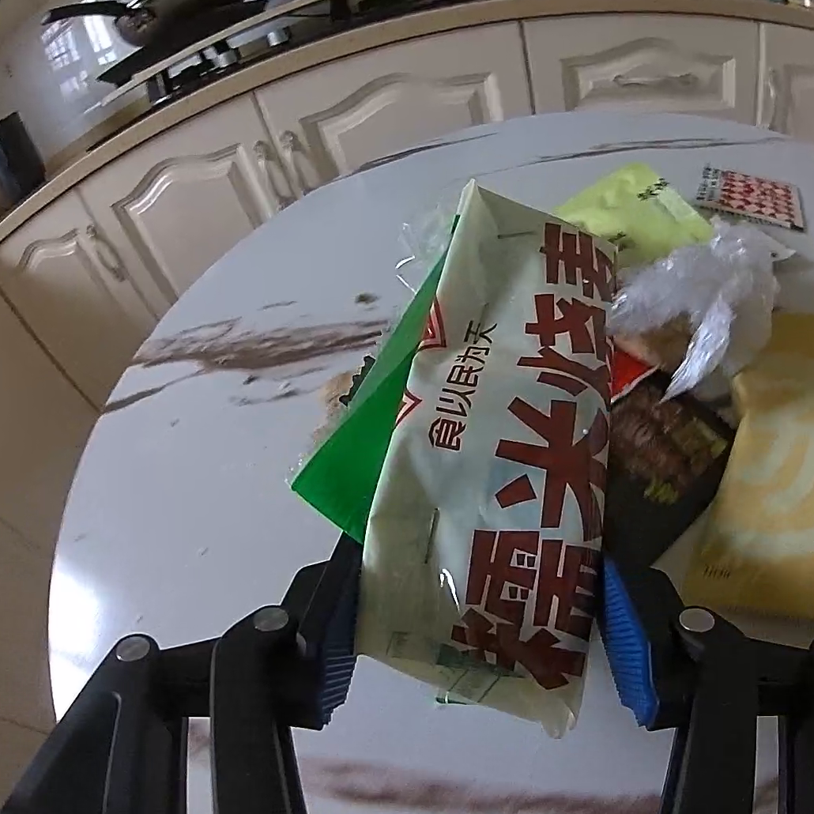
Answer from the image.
The real width of the glossy cream wrapper seen at x=487, y=471 is roughly 0.050 m.
